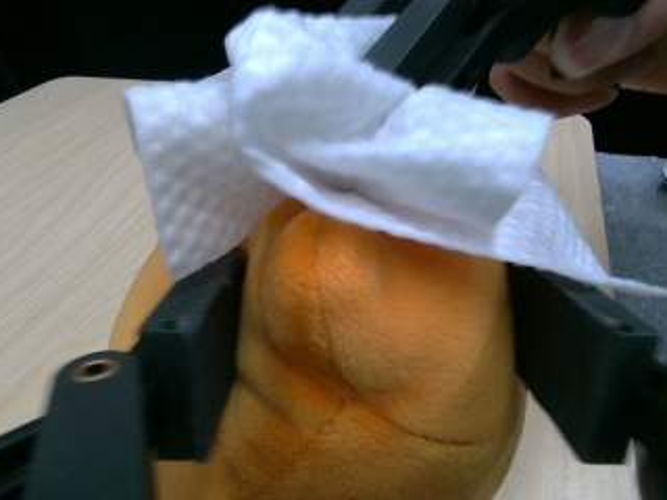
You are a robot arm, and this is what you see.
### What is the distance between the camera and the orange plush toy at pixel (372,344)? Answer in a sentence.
The picture puts the orange plush toy at pixel (372,344) at a depth of 6.9 cm.

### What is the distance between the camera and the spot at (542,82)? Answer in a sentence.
The picture puts the spot at (542,82) at a depth of 15.7 cm.

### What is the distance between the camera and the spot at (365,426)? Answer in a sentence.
The picture puts the spot at (365,426) at a depth of 6.9 cm.

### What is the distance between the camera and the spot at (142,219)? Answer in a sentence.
The picture puts the spot at (142,219) at a depth of 30.7 cm.

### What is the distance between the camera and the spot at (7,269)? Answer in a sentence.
The picture puts the spot at (7,269) at a depth of 27.6 cm.

